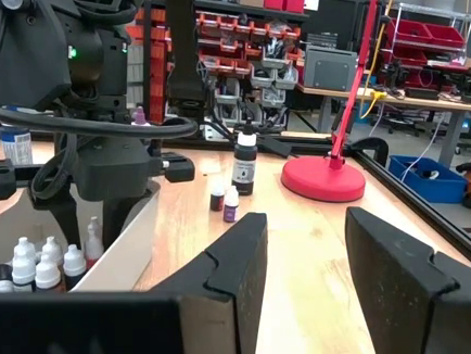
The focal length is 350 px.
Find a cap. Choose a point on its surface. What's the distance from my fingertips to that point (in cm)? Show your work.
Where the fingertips would meet: pixel (306, 221), depth: about 10.9 cm
Cap: pixel (74, 261), depth: about 29.2 cm
Ahead = object depth - fingertip depth = 29.2 - 10.9 = 18.3 cm
Right of the fingertips: about -17.8 cm
Down from the fingertips: about 6.5 cm
Straight-line distance = sqrt(ahead^2 + right^2 + down^2) = sqrt(18.3^2 + (-17.8)^2 + 6.5^2) = 26.3 cm
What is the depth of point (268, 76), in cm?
231.8
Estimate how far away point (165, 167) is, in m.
0.321
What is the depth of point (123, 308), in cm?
3.4
